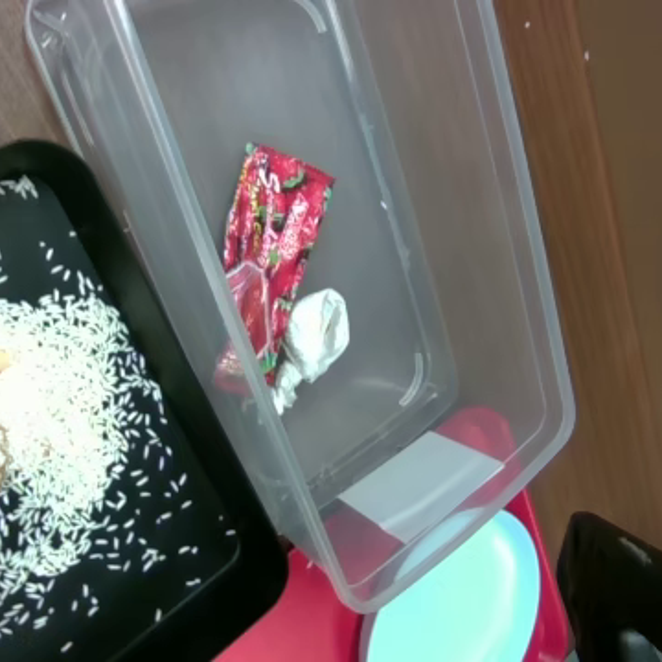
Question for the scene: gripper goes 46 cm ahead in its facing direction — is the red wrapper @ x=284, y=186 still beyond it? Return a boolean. false
